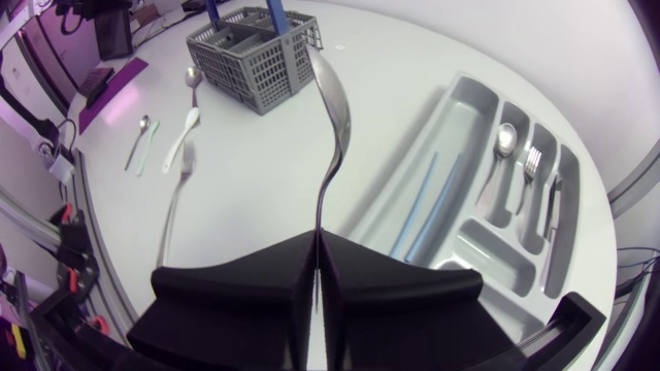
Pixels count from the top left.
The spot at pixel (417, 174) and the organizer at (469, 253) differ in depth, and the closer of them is the organizer at (469, 253).
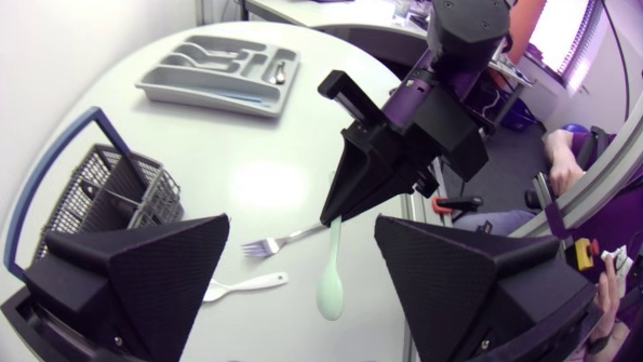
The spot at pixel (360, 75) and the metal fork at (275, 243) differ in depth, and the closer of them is the metal fork at (275, 243).
